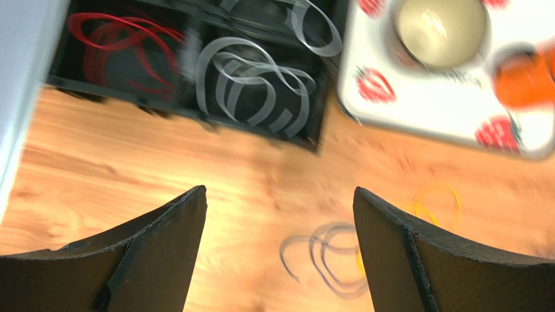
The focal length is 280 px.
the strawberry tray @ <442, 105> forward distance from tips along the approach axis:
252 mm
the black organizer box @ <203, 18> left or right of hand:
Left
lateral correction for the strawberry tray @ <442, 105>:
Right
